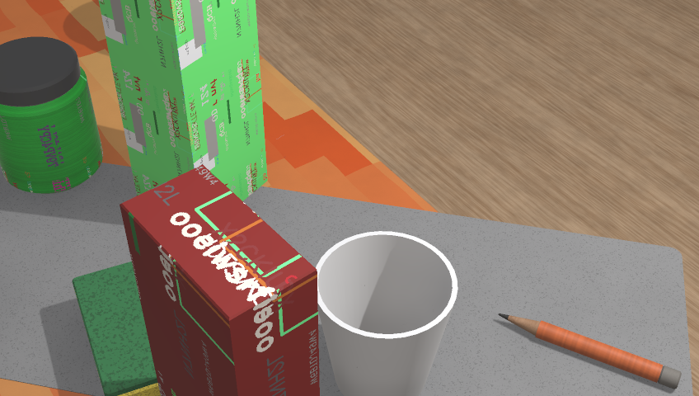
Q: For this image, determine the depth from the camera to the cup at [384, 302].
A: 56.8 centimetres
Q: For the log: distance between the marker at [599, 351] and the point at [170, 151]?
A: 30.6 centimetres
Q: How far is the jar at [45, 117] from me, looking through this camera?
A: 63.6 centimetres
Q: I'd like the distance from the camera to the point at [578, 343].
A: 57.3 centimetres
